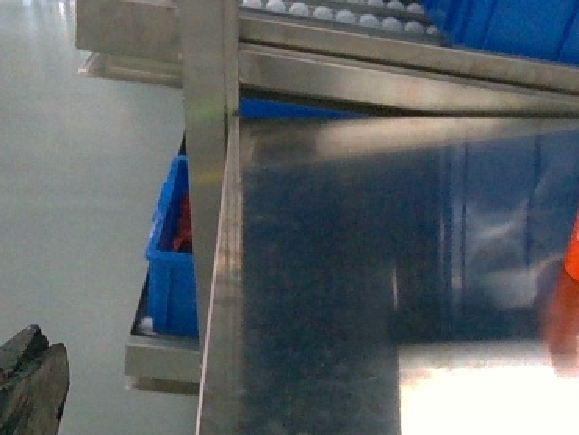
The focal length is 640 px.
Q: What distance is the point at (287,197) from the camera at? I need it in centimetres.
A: 58
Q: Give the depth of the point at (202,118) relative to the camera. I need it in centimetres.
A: 74
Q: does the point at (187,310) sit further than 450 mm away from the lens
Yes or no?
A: yes
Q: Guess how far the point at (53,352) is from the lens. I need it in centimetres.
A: 10
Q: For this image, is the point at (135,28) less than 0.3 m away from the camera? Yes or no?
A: no
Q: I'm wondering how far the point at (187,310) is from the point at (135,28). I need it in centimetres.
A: 49
